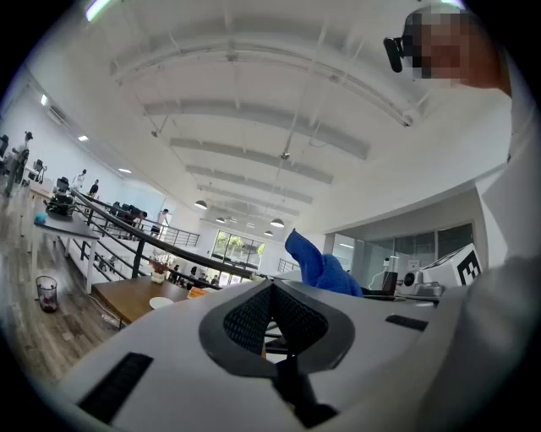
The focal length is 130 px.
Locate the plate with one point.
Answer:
(161, 303)

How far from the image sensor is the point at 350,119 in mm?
1719

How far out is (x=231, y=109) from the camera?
2114 millimetres

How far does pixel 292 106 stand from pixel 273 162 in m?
1.749

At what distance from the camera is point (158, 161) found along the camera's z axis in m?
3.374

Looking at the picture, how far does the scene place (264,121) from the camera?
7.094 feet

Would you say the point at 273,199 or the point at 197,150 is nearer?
the point at 197,150

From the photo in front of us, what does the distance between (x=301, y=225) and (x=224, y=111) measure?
4988 mm

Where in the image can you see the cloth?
(326, 269)

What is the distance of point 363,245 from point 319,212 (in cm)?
197.1

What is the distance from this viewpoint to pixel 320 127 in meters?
2.108

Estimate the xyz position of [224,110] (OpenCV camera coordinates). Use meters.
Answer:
(-0.957, -2.250, 2.112)

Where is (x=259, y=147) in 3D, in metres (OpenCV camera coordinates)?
(-0.286, -1.958, 3.227)

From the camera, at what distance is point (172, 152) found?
377.8 cm

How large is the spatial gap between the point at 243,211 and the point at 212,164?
9.588 feet

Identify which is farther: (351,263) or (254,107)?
(351,263)

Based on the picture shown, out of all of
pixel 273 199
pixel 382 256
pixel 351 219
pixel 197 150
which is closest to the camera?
pixel 351 219

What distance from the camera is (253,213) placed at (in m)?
6.669

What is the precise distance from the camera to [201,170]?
485.6cm
